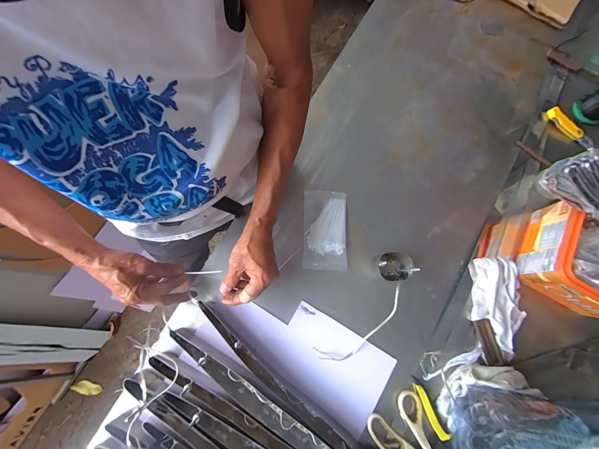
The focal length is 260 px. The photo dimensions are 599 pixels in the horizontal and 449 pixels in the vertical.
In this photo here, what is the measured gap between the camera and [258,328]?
47.1cm

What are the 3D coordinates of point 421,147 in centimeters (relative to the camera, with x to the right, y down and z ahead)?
(27.8, -17.7, 59.0)

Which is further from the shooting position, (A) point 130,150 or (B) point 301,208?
(B) point 301,208

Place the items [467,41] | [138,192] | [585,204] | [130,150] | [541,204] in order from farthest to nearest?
[467,41]
[541,204]
[585,204]
[138,192]
[130,150]

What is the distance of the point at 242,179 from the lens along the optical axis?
436 millimetres

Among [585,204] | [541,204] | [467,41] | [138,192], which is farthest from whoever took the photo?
[467,41]

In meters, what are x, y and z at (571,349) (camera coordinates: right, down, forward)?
(0.503, 0.230, 0.477)

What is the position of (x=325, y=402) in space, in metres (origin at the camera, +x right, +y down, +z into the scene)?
(0.044, 0.303, 0.438)

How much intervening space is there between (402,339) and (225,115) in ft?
1.589

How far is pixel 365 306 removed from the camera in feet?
1.580

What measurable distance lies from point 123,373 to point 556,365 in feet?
4.784

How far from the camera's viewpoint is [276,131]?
1.264ft

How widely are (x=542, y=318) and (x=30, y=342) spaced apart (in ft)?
4.935

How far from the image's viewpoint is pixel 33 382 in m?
1.003

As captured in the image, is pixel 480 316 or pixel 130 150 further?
pixel 480 316

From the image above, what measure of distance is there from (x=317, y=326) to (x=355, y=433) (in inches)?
7.05

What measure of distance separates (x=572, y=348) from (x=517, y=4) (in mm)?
885

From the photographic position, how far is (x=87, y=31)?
0.171 metres

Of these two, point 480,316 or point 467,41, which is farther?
point 467,41

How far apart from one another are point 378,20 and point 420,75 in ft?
0.632

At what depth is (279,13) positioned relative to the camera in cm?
25.7

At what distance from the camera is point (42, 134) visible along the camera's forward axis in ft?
0.692

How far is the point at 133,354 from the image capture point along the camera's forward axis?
115.6 centimetres
